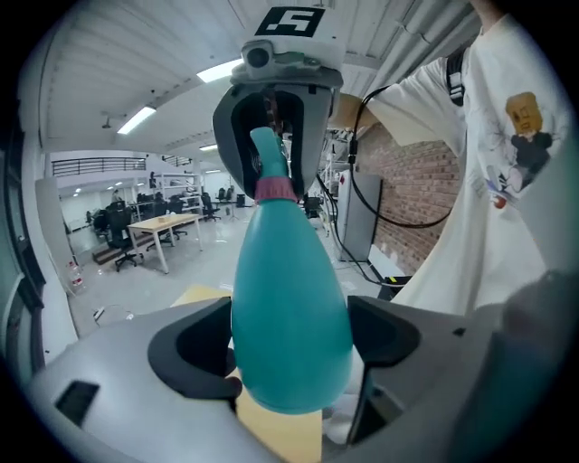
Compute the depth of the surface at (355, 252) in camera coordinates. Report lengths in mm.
Its depth is about 2322 mm.
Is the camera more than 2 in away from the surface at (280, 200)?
Yes.
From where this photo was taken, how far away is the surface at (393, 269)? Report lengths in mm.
The surface at (393, 269) sits about 1526 mm away.
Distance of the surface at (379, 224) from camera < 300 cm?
Yes.
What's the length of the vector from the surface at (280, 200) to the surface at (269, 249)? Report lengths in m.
Around 0.032 m, point to point.
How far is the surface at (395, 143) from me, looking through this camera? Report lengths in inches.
The depth is 53.9 in.
